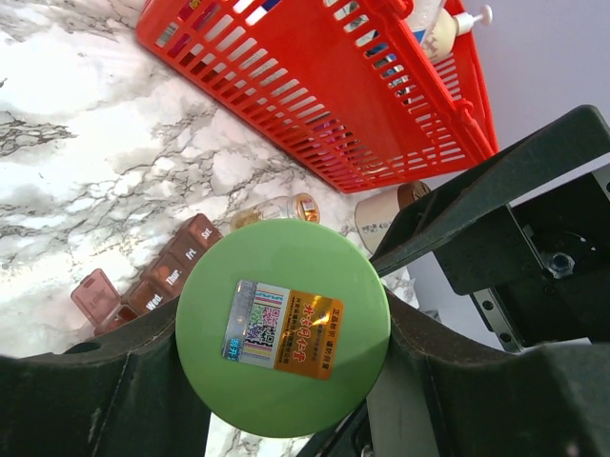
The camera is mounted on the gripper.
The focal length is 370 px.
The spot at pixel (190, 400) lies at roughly 4 inches from the camera.
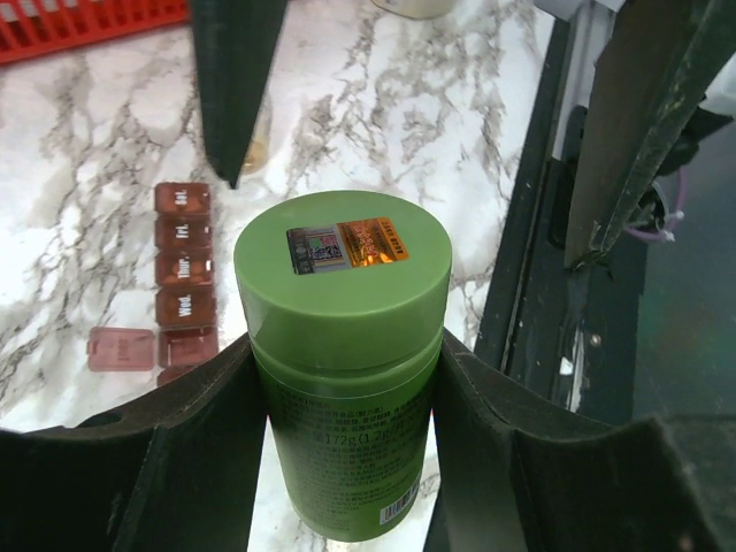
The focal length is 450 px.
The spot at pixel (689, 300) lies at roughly 18 inches from the camera.
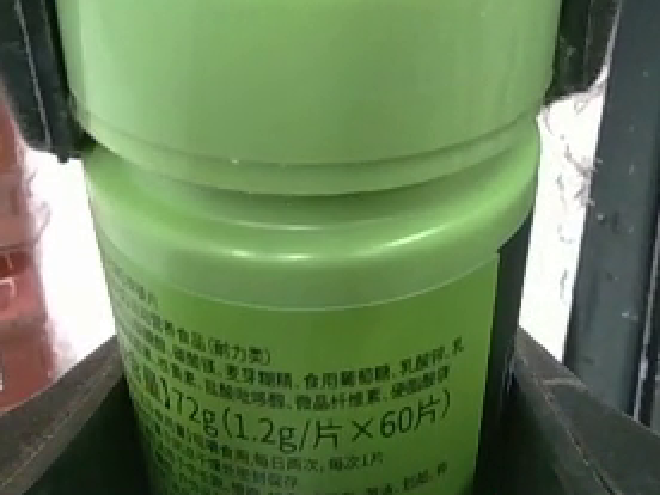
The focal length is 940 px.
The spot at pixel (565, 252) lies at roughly 15 inches from the camera.
